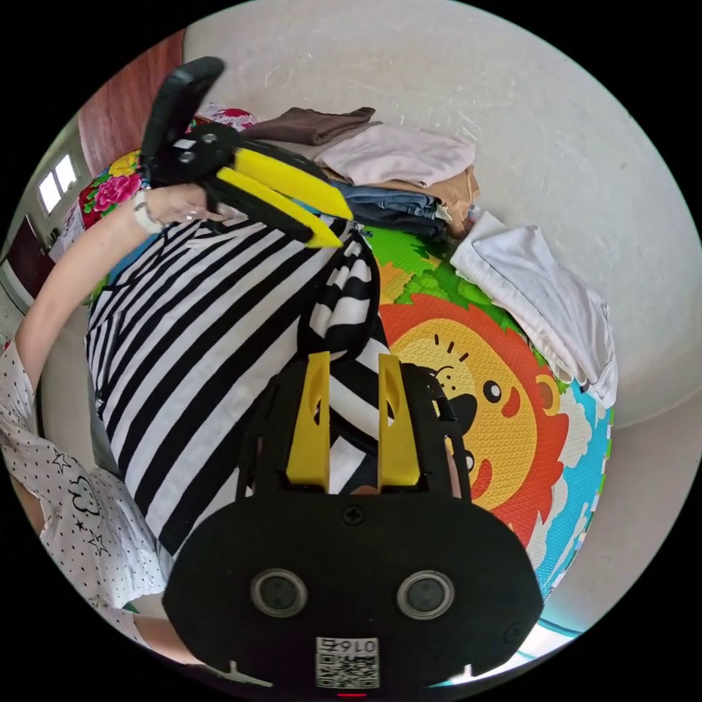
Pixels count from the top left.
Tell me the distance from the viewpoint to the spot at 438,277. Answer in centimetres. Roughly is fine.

38

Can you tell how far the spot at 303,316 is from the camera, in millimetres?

310

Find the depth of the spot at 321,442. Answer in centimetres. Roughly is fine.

7

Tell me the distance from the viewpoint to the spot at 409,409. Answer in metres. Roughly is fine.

0.08

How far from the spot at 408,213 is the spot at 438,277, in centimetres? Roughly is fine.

17

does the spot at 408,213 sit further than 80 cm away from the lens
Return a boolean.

False

